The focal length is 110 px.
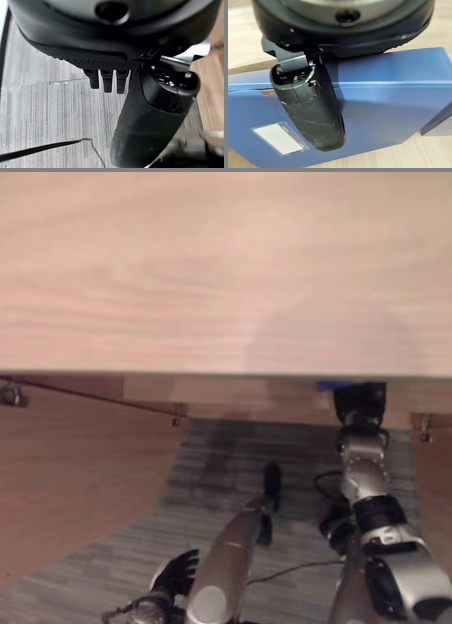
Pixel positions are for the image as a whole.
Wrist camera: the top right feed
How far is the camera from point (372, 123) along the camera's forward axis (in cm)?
11.8

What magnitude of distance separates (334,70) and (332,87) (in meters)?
0.020

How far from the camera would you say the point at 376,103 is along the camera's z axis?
9.2 cm

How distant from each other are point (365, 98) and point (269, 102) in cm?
7.9

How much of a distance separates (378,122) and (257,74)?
0.122 meters

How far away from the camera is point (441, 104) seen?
0.096 meters

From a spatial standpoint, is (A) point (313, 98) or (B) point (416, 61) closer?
(A) point (313, 98)

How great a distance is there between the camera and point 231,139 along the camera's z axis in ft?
0.410

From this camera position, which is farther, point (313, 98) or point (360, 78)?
point (360, 78)

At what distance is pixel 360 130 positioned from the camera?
13.1 cm

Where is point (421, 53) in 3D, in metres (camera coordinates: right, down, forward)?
(0.072, -0.030, 0.093)

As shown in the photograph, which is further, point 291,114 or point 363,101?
point 363,101

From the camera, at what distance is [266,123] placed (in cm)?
10.5

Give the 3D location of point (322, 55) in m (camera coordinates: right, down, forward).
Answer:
(-0.013, -0.023, 0.075)

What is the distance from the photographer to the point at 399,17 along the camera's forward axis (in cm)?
4.4

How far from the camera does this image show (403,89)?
0.261 feet

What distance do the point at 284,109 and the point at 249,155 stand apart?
0.135 metres
